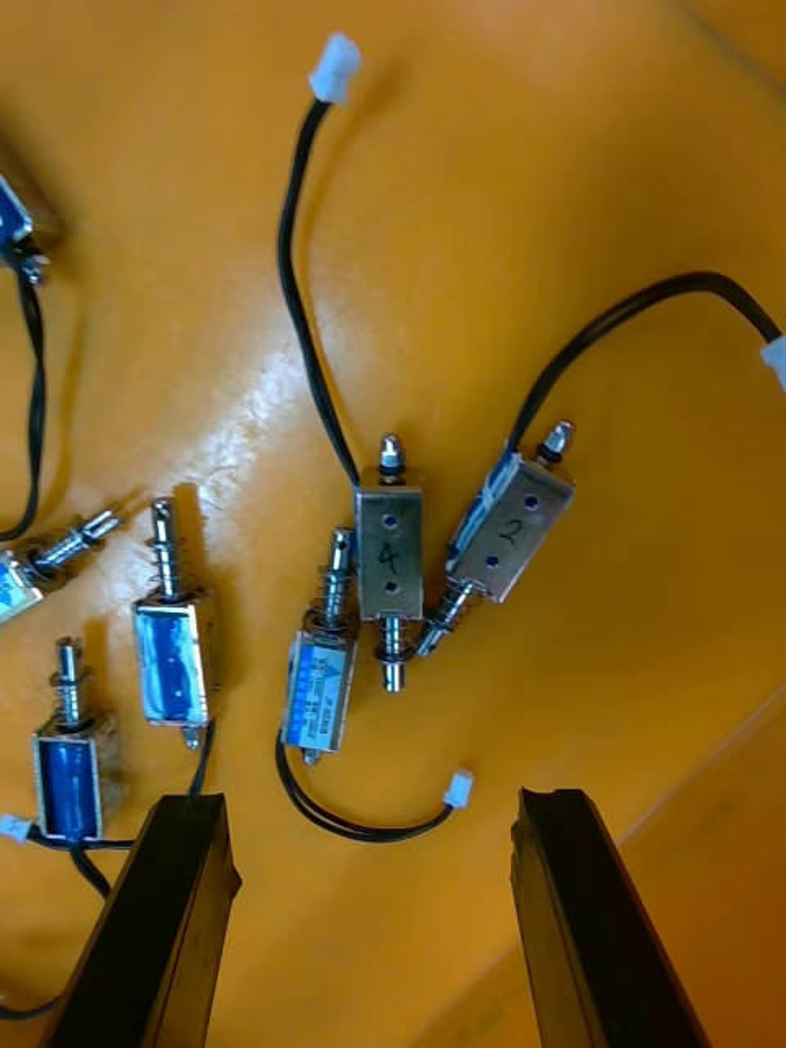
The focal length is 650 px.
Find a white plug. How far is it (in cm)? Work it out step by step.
Pixel: (339, 59)
Endpoints: (322, 100), (348, 39)
Apparent size = sqrt((348 - 322)^2 + (100 - 39)^2) = 66 px
True size ≈ 1.2 cm
Distance from the camera = focal length * true size / apparent size = 650 * 1.2 / 66 = 11.8 cm
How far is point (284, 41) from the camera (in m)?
0.123
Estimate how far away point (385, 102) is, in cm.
12.5
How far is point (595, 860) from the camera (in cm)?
8.6
